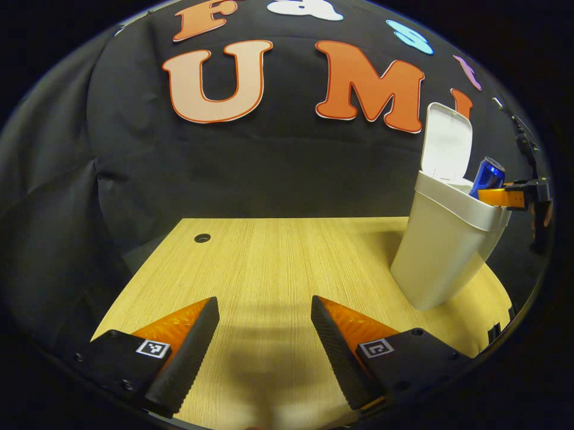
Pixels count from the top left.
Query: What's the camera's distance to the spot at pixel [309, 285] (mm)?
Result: 338 mm
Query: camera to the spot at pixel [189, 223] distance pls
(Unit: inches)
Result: 21.5 in
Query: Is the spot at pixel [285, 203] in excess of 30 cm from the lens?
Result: Yes
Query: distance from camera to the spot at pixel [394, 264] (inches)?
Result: 14.1 in
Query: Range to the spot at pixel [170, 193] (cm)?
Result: 51.7 cm
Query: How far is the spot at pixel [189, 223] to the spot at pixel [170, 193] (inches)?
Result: 5.0 in
